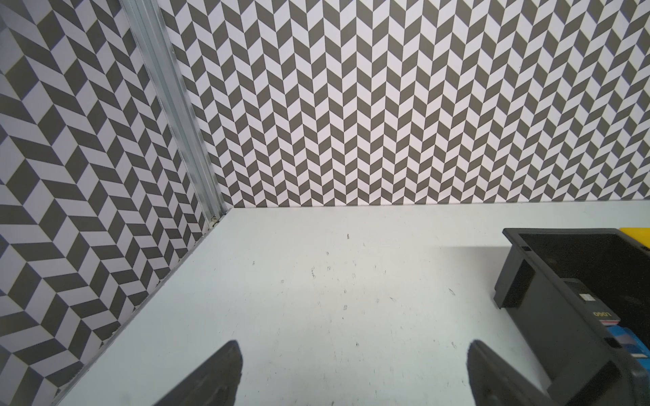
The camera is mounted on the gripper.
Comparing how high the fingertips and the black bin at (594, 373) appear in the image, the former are higher.
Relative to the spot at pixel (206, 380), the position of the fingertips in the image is higher.
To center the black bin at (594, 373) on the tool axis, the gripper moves 17.1 cm right and 6.9 cm down.
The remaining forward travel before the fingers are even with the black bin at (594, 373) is 2.9 cm.
